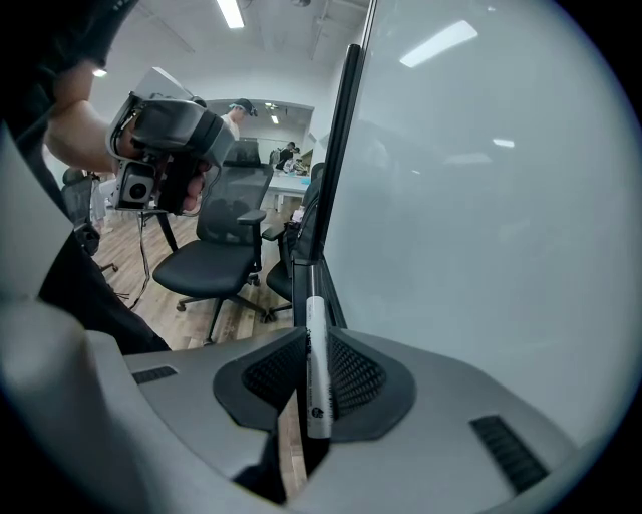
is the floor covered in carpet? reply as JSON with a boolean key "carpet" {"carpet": false}
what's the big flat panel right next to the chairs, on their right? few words a whiteboard
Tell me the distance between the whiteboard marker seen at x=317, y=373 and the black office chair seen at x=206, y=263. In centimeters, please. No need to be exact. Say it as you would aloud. Eighty-seven centimetres
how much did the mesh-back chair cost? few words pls can't tell from the photo
